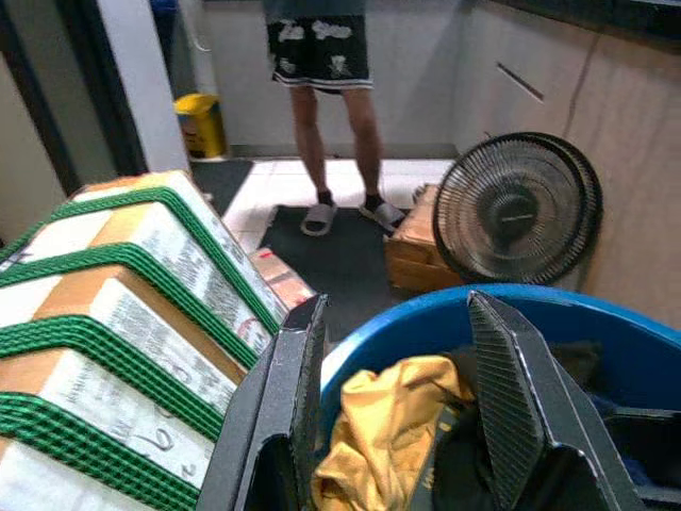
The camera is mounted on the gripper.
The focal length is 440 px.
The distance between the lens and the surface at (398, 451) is 11.6 inches.
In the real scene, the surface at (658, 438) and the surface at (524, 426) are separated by 12.0 inches, point to point.
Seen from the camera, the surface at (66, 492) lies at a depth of 5.9 inches.
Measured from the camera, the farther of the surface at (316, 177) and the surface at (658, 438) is the surface at (316, 177).
